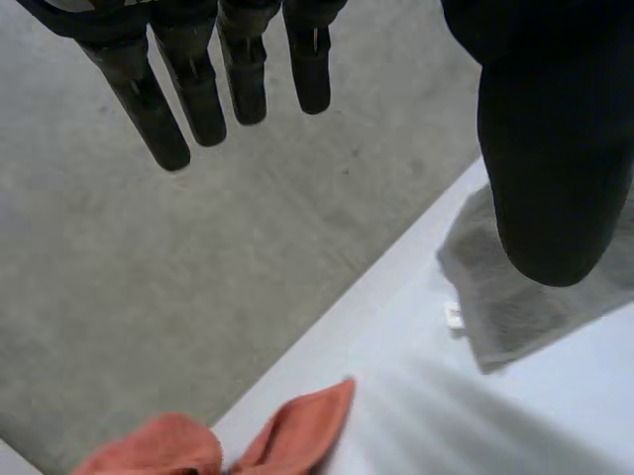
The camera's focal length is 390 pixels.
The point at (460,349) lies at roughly 317 mm from the camera.
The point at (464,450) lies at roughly 237 mm from the camera.
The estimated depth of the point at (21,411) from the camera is 576 mm.
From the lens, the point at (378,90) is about 713 mm away.
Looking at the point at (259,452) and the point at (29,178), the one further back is the point at (29,178).
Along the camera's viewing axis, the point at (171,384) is 625 mm out.
